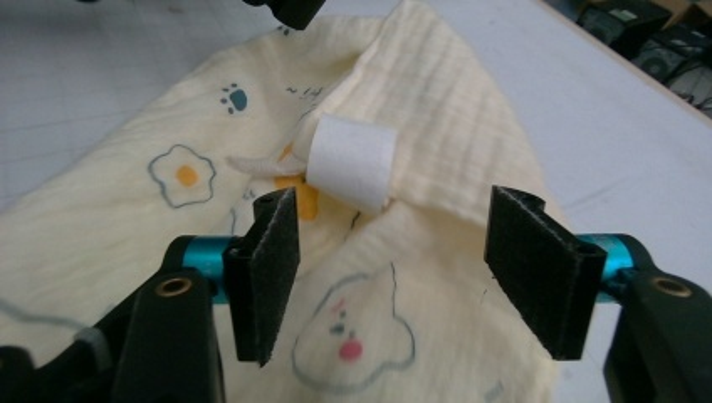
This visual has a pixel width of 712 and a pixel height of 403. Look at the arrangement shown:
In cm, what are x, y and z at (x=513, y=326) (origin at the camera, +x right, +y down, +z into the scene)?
(6.7, 5.4, 15.5)

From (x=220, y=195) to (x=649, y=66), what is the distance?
1666 mm

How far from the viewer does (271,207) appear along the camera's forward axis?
90 millimetres

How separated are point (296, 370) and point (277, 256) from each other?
0.063 meters

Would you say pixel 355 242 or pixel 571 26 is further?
pixel 571 26

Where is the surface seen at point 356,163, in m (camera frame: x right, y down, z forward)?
(0.000, -0.014, 0.134)

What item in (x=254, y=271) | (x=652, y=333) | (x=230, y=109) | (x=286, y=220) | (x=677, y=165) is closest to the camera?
(x=652, y=333)

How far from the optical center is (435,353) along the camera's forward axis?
0.142 metres

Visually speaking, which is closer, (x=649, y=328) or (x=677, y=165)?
(x=649, y=328)

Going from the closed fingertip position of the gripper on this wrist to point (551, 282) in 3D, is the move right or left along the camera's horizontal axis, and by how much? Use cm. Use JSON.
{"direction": "right", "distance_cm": 2.8}

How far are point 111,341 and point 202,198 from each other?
10.7 cm

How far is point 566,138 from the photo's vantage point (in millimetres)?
249

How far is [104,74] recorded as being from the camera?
0.648 ft

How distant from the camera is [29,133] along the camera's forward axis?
0.165 m

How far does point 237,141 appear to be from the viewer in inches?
7.38

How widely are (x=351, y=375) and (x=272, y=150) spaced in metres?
0.113

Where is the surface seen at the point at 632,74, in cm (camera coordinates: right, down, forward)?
(25.4, -11.6, 33.2)

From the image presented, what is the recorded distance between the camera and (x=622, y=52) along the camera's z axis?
1339mm

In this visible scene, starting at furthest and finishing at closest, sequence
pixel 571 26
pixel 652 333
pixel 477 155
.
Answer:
pixel 571 26, pixel 477 155, pixel 652 333

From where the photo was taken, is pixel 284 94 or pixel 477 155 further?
pixel 284 94

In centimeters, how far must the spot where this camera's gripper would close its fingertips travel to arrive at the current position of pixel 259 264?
4.8

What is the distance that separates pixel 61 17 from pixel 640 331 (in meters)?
0.305

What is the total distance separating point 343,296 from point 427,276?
0.039 metres

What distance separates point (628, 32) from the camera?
4.162 feet

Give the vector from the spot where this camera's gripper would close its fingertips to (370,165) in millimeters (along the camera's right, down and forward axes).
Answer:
(-3, -20, 21)

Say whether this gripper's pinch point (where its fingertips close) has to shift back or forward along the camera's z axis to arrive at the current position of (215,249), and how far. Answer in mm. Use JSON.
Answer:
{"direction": "back", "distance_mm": 35}

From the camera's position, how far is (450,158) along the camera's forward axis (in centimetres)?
14.0
